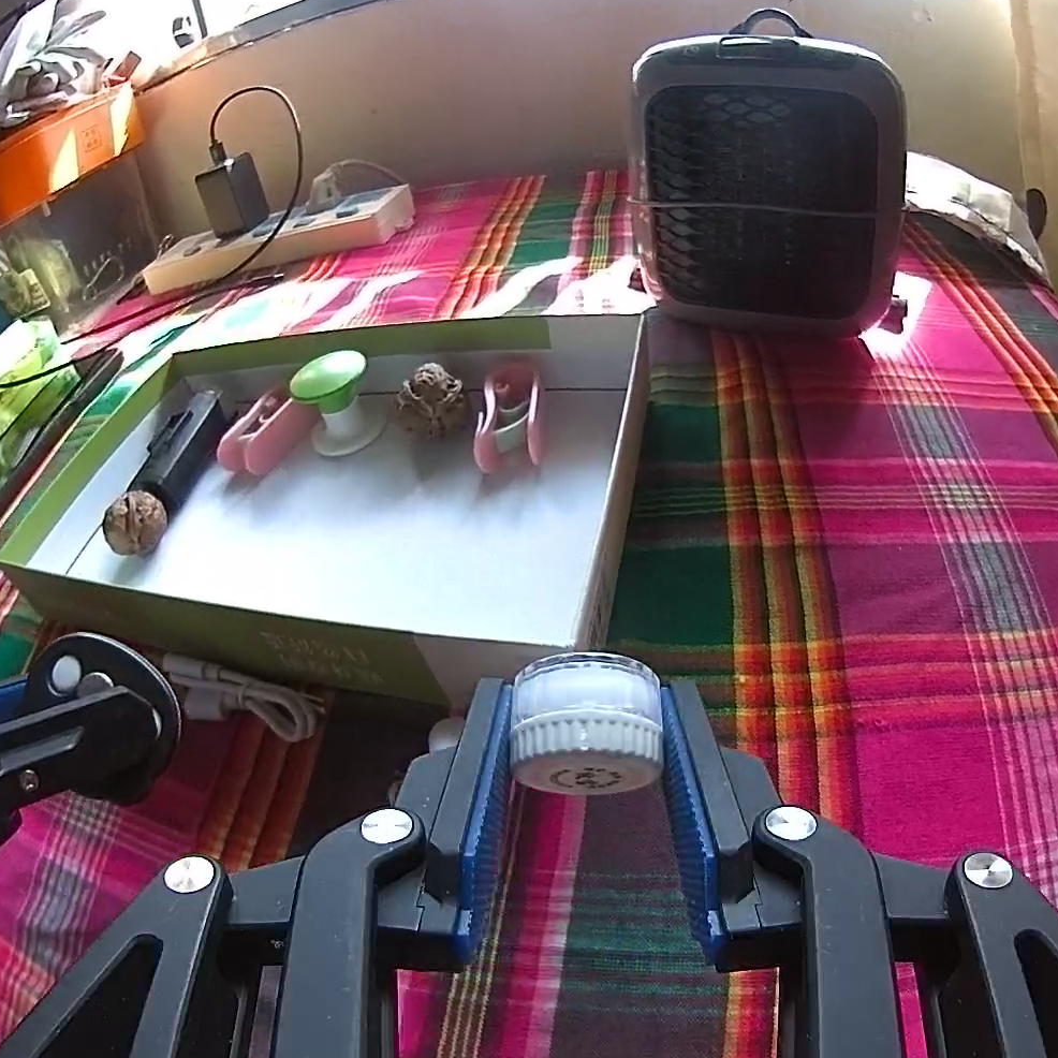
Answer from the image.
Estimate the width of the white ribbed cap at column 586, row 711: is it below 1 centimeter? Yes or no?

no

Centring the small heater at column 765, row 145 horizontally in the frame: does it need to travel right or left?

left

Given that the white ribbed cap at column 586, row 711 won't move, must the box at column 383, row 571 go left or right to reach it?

right

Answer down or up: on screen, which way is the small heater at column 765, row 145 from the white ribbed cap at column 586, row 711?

up

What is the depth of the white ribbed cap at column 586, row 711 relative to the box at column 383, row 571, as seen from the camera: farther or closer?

closer

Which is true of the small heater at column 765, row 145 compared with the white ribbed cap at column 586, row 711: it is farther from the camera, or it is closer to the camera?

farther

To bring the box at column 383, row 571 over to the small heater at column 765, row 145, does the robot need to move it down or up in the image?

up

